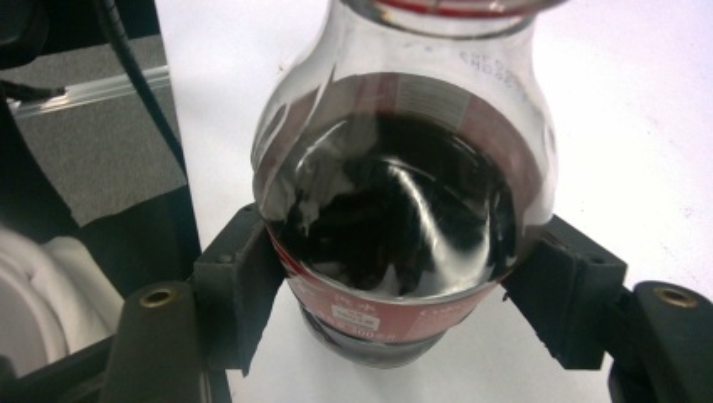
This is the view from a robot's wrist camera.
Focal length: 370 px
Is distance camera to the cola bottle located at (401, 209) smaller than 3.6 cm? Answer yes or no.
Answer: No
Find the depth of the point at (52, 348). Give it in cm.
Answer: 22.3 cm
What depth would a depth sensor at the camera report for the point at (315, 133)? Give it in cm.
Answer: 7.2 cm
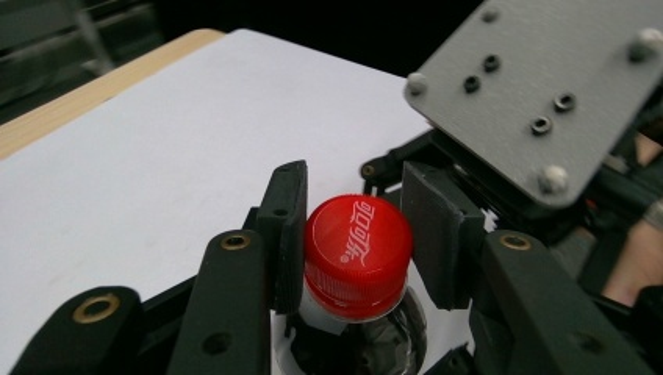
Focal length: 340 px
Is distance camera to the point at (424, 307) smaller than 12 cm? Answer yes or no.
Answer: No
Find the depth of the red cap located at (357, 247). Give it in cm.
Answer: 9.1 cm
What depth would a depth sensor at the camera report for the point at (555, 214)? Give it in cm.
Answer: 12.5 cm
